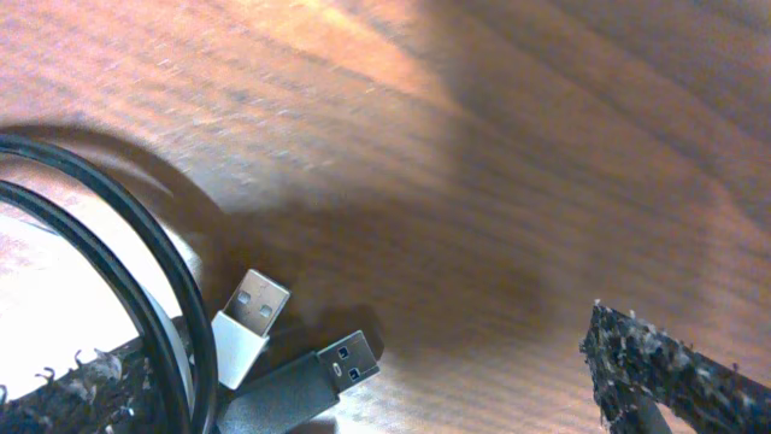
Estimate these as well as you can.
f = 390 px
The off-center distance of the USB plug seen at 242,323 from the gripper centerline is 3.3 centimeters left.
